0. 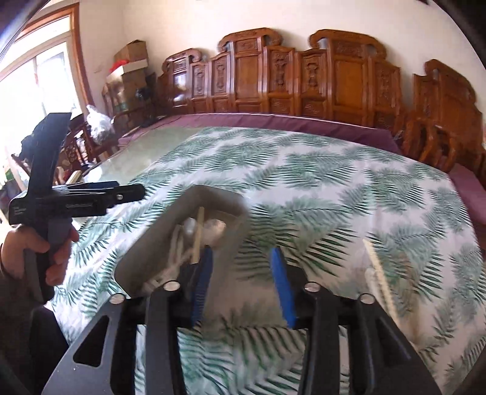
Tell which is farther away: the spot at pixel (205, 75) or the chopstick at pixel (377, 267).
The spot at pixel (205, 75).
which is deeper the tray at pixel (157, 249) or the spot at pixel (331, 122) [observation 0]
The spot at pixel (331, 122).
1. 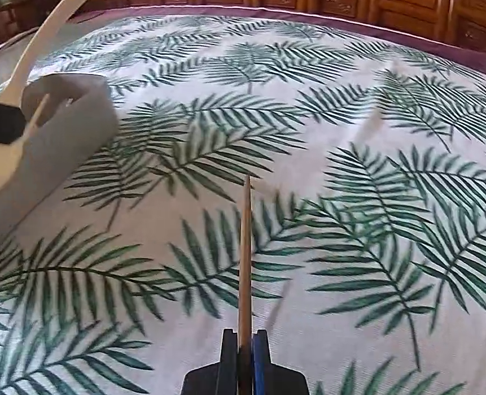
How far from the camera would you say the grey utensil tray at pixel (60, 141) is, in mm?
248 millimeters.
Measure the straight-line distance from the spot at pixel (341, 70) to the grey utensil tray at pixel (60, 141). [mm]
325 millimeters.
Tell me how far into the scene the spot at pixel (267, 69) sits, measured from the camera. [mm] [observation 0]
1027 millimeters.
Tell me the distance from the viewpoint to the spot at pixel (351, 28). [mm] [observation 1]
921 millimeters.
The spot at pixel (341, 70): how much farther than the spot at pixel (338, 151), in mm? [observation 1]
129 millimeters.
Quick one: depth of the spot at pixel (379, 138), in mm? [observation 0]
754 millimeters.
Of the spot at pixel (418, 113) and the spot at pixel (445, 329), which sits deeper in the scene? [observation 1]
The spot at pixel (418, 113).
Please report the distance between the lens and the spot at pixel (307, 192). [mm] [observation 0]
348 millimeters.
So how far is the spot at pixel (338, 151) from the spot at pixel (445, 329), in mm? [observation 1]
162 millimeters.
